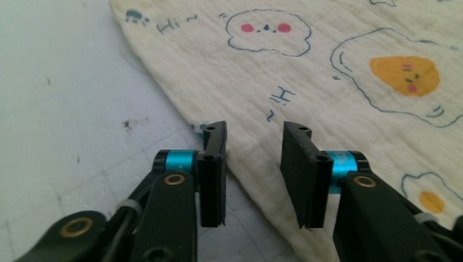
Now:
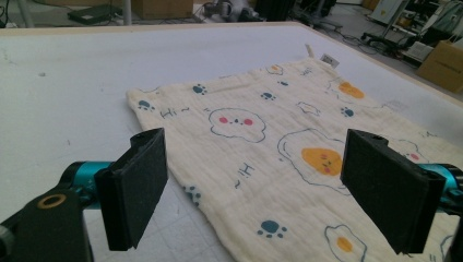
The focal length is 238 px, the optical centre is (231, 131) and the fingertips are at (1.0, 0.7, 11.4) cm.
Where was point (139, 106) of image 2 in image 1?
[127, 18]
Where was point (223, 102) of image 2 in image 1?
[246, 1]
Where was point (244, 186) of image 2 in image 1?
[280, 117]
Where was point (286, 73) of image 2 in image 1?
out of view
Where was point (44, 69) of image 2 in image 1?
out of view
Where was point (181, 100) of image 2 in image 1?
[186, 6]
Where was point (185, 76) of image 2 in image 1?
out of view
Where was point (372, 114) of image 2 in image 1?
out of view
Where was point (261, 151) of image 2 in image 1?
[305, 67]
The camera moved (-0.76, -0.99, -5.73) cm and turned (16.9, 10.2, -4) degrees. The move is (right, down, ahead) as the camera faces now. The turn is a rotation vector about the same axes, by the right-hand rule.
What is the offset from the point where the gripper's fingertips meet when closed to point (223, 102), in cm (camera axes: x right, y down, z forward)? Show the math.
Same point in image 1: (246, 1)
Lens distortion: small
Corrected for the turn = (246, 1) rotated by (-16.9, -10.2, 4) degrees = (210, 81)
Shift in y = 81 - 102 = -21 px
Pixels from centre = 81 - 131 = -50 px
Depth = (focal length * move down - pixels from centre * move ahead) / shift = (238 * (-0.99) - (-50) * (-5.73)) / (-21) = (-235.62 - 286.5) / (-21) = -522.12 / (-21) = 24.9 cm
Right of the camera = (x - centre x) * depth / focal length = (223 - 231) * 24.9 / 238 = -0.8 cm
Down from the camera = (y - centre y) * depth / focal length = (102 - 131) * 24.9 / 238 = -3.0 cm
From the fingertips = (right, down, depth) - fingertips = (-0.8, -3.0, 24.9) - (1.0, 0.7, 11.4) = (-1.8, -3.7, 13.5) cm
Between the fingers? no
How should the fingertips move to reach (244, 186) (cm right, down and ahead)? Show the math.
Same point in image 1: (280, 117)
Lens distortion: small
Corrected for the turn = (280, 117) rotated by (-16.9, -10.2, 4) degrees = (236, 190)
Shift in x = 236 - 244 = -8 px, too small to triangulate
Estimated depth ~ 17.5 cm
Right of the camera = (x - centre x) * depth / focal length = (244 - 231) * 17.5 / 238 = 1.0 cm
Down from the camera = (y - centre y) * depth / focal length = (186 - 131) * 17.5 / 238 = 4.0 cm
From the fingertips = (right, down, depth) - fingertips = (1.0, 4.0, 17.5) - (1.0, 0.7, 11.4) = (0.0, 3.3, 6.1) cm
Between the fingers? no
